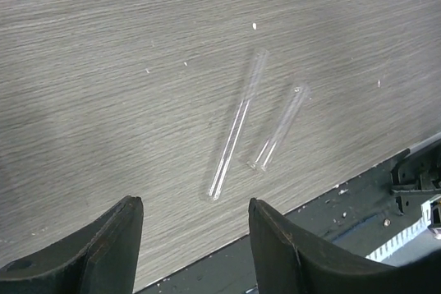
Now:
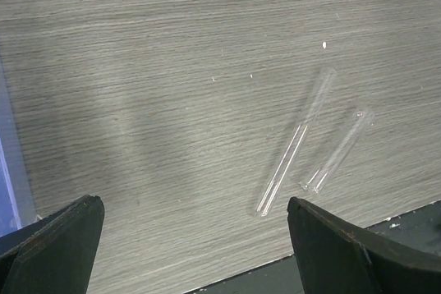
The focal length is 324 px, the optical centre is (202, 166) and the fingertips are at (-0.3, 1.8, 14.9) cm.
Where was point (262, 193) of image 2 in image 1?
[212, 177]
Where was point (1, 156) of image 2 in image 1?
out of view
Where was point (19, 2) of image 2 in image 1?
out of view
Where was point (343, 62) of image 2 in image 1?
[275, 41]
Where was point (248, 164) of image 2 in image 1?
[194, 151]
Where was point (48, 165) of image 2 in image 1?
out of view
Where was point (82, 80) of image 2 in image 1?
[8, 86]
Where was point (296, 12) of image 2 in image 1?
out of view
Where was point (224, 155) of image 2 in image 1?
[169, 145]
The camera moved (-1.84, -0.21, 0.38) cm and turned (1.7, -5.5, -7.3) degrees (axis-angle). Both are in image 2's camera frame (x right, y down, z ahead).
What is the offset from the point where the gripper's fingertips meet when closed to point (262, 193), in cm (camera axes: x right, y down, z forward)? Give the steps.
Match in image 1: (212, 177)
Lens distortion: small
With the camera's turn undone = (212, 177) rotated by (-1.7, 5.5, 7.3) degrees = (241, 190)
Parallax in x = 241 - 262 = -21 px
Pixels from centre = 241 - 202 = 39 px
Depth = (focal length * move right - pixels from centre * move ahead) / parallax = (324 * (-1.84) - 39 * 0.38) / (-21) = (-596.16 - 14.82) / (-21) = -610.98 / (-21) = 29.1 cm
Right of the camera = (x - centre x) * depth / focal length = (262 - 202) * 29.1 / 324 = 5.4 cm
Down from the camera = (y - centre y) * depth / focal length = (193 - 166) * 29.1 / 324 = 2.4 cm
Offset = (right, down, depth) - fingertips = (5.4, 2.4, 29.1) - (-0.3, 1.8, 14.9) = (5.7, 0.6, 14.2) cm
Would the fingertips close on that exact spot? no
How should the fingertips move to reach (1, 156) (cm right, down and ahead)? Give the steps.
Match in image 1: out of view, so can't triangulate
Estimated depth ≈ 15.6 cm
Right of the camera = (x - centre x) * depth / focal length = (1 - 202) * 15.6 / 324 = -9.7 cm
Down from the camera = (y - centre y) * depth / focal length = (156 - 166) * 15.6 / 324 = -0.5 cm
Offset = (right, down, depth) - fingertips = (-9.7, -0.5, 15.6) - (-0.3, 1.8, 14.9) = (-9.4, -2.3, 0.7) cm
Would the fingertips close on that exact spot? no
